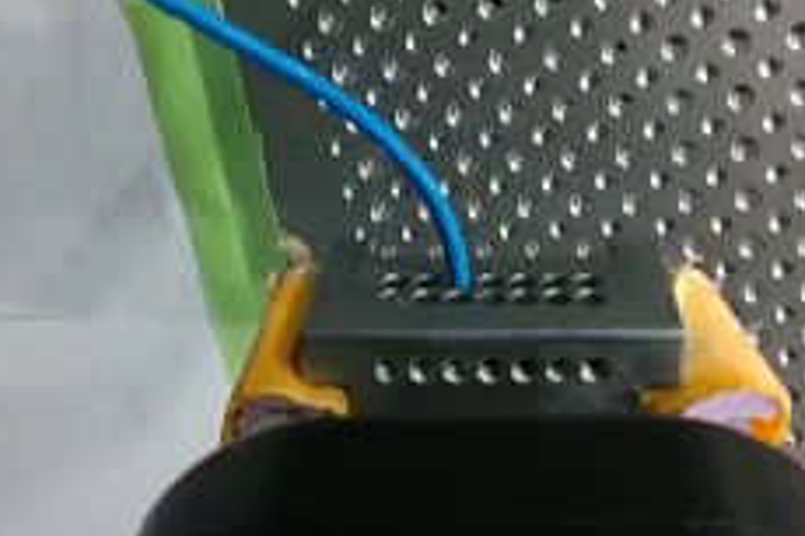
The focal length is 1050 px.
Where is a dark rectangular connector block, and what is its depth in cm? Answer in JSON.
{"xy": [547, 341], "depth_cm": 11.0}
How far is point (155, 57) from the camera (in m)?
0.401
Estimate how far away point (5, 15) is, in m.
0.413
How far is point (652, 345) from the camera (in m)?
0.110
